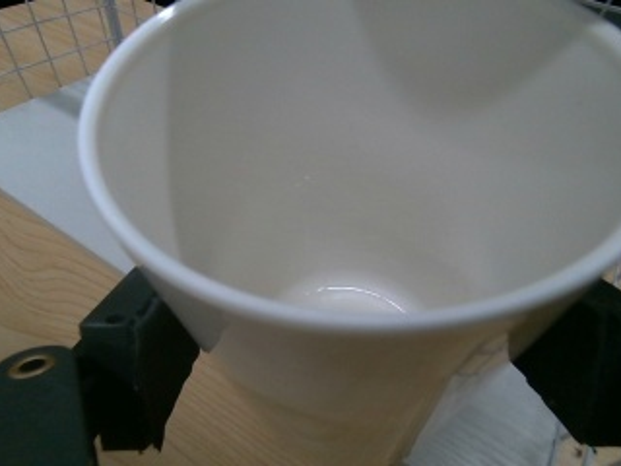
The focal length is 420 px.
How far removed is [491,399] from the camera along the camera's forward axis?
0.178 metres

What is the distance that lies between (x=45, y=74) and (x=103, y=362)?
39.5 cm

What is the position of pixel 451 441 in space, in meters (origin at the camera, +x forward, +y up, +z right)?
(0.165, -0.082, 0.055)

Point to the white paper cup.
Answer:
(365, 195)

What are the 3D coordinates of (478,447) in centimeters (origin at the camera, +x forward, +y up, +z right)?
(16.4, -8.4, 6.6)

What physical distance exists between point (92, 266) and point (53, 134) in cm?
11.6

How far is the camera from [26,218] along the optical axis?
0.253m

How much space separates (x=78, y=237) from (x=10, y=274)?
0.136 feet

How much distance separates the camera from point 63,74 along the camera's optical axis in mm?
369

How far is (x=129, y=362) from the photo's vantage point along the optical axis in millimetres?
66

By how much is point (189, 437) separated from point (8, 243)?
0.521 feet

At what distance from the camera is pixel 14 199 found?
0.247 m

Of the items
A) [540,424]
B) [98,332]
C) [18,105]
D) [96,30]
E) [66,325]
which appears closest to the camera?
[98,332]

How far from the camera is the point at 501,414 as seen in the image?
0.569 ft

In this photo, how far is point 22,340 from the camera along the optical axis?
0.199 metres

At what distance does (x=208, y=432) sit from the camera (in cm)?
17.7

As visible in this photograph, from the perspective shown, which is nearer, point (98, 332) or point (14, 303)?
point (98, 332)
